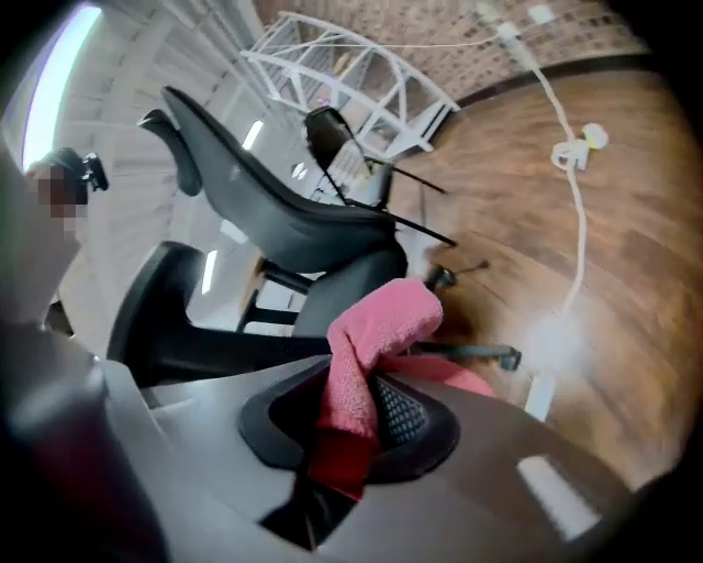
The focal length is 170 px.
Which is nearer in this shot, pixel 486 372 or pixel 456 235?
pixel 486 372

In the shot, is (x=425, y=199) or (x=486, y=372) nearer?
(x=486, y=372)

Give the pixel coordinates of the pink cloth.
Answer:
[369,353]

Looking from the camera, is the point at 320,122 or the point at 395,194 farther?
the point at 395,194

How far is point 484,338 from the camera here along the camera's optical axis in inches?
16.10

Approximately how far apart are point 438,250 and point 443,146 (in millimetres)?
1033

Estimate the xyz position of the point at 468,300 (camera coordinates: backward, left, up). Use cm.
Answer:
(-51.1, -41.1, -8.6)

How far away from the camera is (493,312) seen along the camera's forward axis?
1.364 feet

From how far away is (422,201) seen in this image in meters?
1.029

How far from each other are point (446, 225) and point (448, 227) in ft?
0.067

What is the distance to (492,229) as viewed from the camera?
511 mm

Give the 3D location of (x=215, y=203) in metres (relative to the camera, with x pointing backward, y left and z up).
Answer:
(-0.449, 0.466, 0.249)

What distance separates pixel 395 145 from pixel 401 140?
0.107 meters

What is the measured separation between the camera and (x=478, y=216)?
0.589 m

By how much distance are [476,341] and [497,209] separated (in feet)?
1.696

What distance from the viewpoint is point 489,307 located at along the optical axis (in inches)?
17.13

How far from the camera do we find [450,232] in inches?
27.84

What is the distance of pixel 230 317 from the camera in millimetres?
4078
